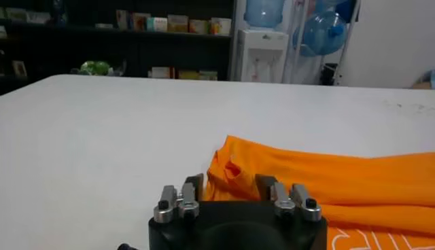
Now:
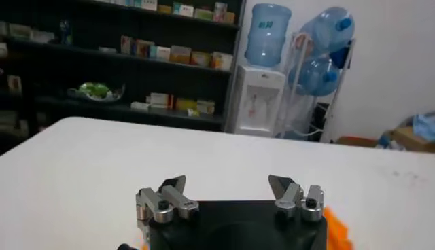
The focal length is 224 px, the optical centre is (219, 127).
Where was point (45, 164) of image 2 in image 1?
[31, 108]
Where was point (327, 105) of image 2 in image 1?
[335, 65]
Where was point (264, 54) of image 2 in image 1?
[264, 13]
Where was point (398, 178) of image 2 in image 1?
[401, 109]
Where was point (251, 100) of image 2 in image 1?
[253, 64]
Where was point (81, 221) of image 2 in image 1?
[60, 145]
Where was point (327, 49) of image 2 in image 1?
[332, 1]
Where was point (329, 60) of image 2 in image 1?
[336, 14]
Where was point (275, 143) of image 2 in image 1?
[270, 87]
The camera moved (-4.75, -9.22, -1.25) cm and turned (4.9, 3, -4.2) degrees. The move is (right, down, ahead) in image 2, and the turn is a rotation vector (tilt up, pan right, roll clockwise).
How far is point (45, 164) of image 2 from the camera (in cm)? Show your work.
In image 1: (31, 108)
Lens distortion: small
Corrected for the turn = (31, 108) rotated by (-4.9, -3, 4.2) degrees = (13, 112)
Disparity in y = 112 - 164 = -52 px
Pixels from centre = 112 - 127 = -15 px
Depth = (focal length * move down - pixels from centre * move ahead) / disparity = (224 * (-9.22) - (-15) * (-1.25)) / (-52) = (-2065.28 - 18.75) / (-52) = -2084.03 / (-52) = 40.1 cm
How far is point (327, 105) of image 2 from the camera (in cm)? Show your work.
In image 1: (335, 65)
Lens distortion: small
Corrected for the turn = (335, 65) rotated by (-4.9, -3, 4.2) degrees = (322, 94)
Disparity in y = 94 - 105 = -11 px
Pixels from centre = 94 - 127 = -33 px
Depth = (focal length * move down - pixels from centre * move ahead) / disparity = (224 * (-9.22) - (-33) * (-1.25)) / (-11) = (-2065.28 - 41.25) / (-11) = -2106.53 / (-11) = 191.5 cm
